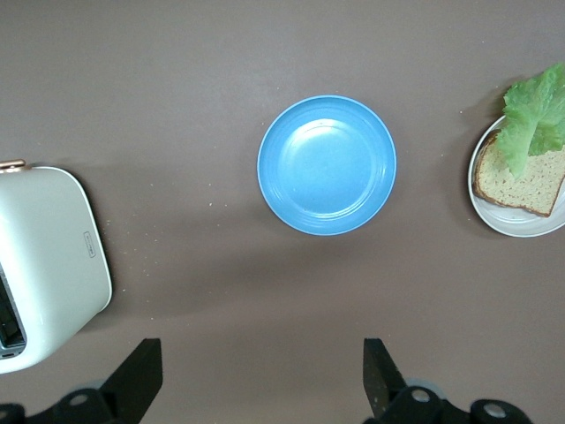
Is the blue plate located at (327, 162) small enough across to fit a 3 inches opening?
A) No
B) Yes
A
